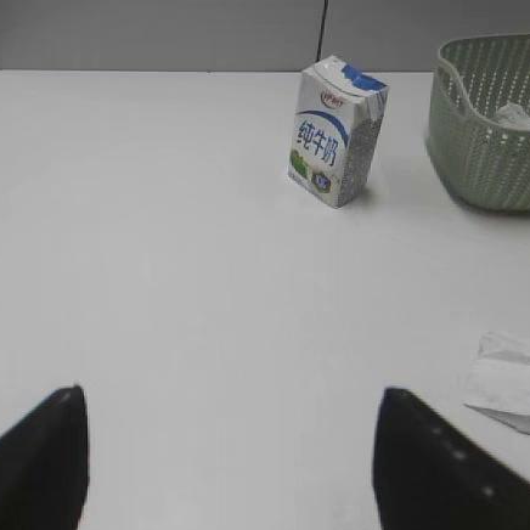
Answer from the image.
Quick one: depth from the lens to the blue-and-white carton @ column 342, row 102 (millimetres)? The blue-and-white carton @ column 342, row 102 lies at roughly 461 mm from the camera.
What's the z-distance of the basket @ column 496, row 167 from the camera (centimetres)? From the lens, the basket @ column 496, row 167 is about 47 cm away.
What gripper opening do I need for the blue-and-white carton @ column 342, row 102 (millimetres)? Measured across, the blue-and-white carton @ column 342, row 102 comes to 71 mm.
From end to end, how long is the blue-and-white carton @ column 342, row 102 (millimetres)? In the real world, the longest dimension of the blue-and-white carton @ column 342, row 102 is about 109 mm.
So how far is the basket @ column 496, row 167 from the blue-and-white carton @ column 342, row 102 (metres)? Between the basket @ column 496, row 167 and the blue-and-white carton @ column 342, row 102, the distance is 0.13 m.
